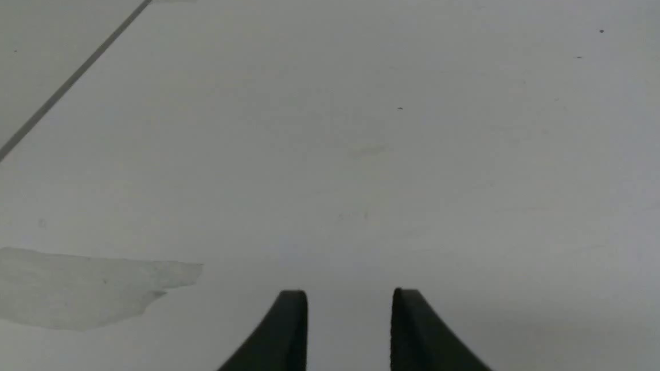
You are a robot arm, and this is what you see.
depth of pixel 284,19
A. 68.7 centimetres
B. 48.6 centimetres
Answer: B
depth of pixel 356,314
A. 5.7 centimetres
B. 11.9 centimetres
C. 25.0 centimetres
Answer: C
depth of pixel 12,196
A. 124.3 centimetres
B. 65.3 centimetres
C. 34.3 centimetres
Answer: C
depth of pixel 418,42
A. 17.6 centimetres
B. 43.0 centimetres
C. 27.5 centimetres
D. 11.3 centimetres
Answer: B
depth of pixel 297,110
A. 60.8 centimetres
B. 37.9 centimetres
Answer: B
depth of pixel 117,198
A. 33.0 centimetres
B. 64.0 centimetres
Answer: A
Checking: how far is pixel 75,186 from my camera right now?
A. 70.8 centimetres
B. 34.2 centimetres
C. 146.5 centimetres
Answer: B
